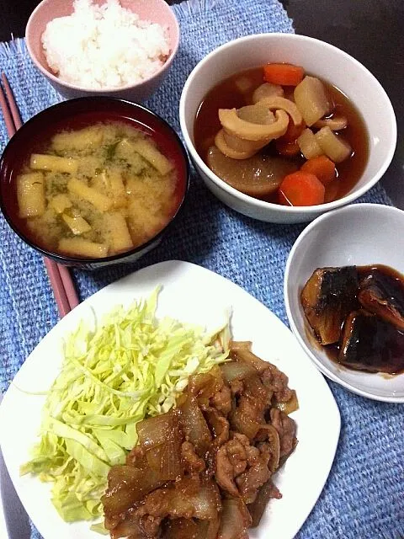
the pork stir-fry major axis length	144 millimetres
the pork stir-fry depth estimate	494 millimetres
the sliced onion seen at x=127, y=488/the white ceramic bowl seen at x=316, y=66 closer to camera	The sliced onion
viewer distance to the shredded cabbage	515 millimetres
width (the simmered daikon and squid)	119 millimetres
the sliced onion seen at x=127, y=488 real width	26 millimetres
